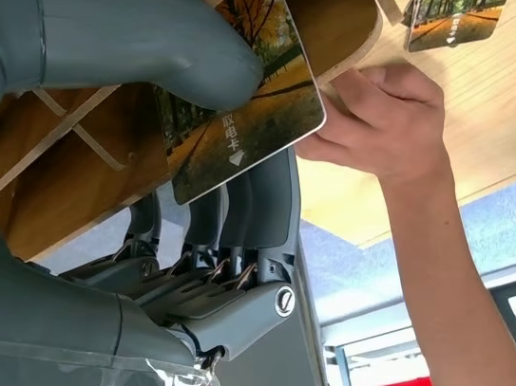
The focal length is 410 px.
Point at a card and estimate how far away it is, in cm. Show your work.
Pixel: (460, 6)
Edges: (414, 17), (499, 17)
Apparent span = 499 - 414 = 85 px
Actual span: about 5.5 cm
Distance = focal length * actual span / apparent span = 410 * 5.5 / 85 = 26.5 cm
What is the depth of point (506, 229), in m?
2.068
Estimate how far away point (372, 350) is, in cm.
271.6
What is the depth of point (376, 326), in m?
2.534
